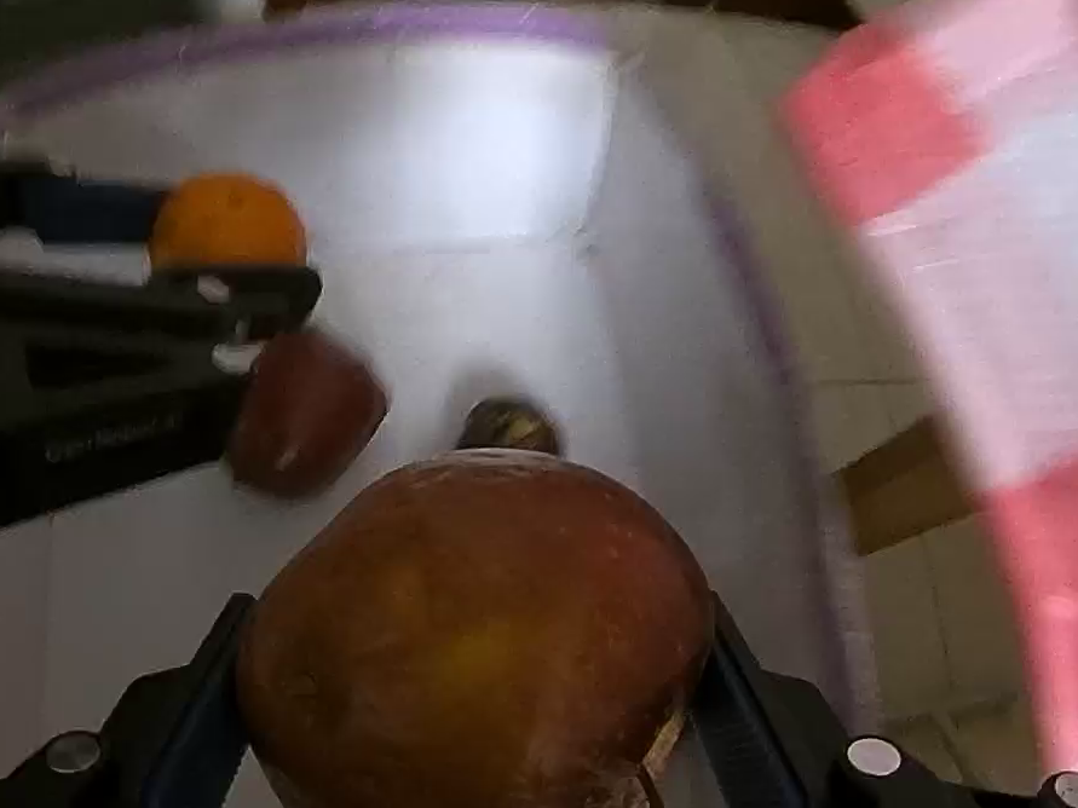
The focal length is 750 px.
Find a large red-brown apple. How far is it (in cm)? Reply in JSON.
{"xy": [478, 708], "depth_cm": 7.5}
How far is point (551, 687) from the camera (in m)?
0.076
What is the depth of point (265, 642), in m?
0.089
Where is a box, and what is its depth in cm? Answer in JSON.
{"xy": [424, 36], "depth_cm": 25.4}
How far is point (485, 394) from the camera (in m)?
0.304
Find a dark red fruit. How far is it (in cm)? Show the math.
Location: (309, 411)
Endpoints: (252, 491), (348, 347)
Apparent size = √((348 - 252)² + (491 - 347)²) = 173 px
Real size ≈ 6.3 cm
Depth = focal length × real size / apparent size = 750 × 6.3 / 173 = 27.3 cm
